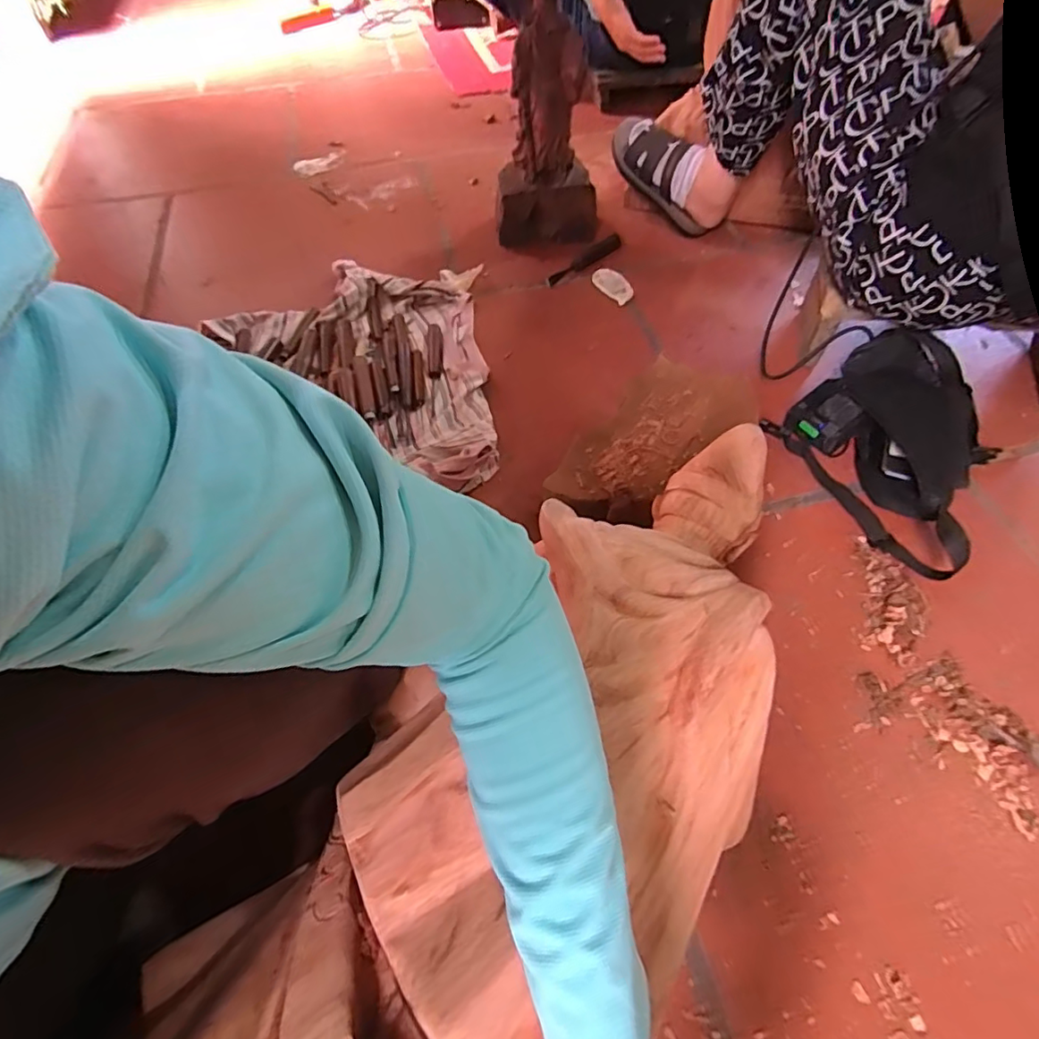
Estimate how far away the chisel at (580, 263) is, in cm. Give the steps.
Edges: (546, 281), (621, 238)
Physical span ≈ 14.8 cm
Apparent span = √((621 − 546)² + (281 − 238)²) = 86 px
Focal length ≈ 550 px
Distance = focal length × physical span ÷ apparent span = 550 × 14.8 ÷ 86 = 94.7 cm
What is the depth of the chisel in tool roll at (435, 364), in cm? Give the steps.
Edges: (432, 324), (435, 392)
Physical span ≈ 9.9 cm
Apparent span = √((435 − 432)² + (392 − 324)²) = 68 px
Distance = focal length × physical span ÷ apparent span = 550 × 9.9 ÷ 68 = 80.1 cm
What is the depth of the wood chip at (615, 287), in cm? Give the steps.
Edges: (596, 270), (631, 301)
Physical span ≈ 7.8 cm
Apparent span = √((631 − 596)² + (301 − 270)²) = 47 px
Distance = focal length × physical span ÷ apparent span = 550 × 7.8 ÷ 47 = 91.3 cm
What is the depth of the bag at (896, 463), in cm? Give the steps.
Edges: (806, 394), (967, 564)
Physical span ≈ 28.3 cm
Apparent span = √((967 − 806)² + (564 − 394)²) = 234 px
Distance = focal length × physical span ÷ apparent span = 550 × 28.3 ÷ 234 = 66.5 cm
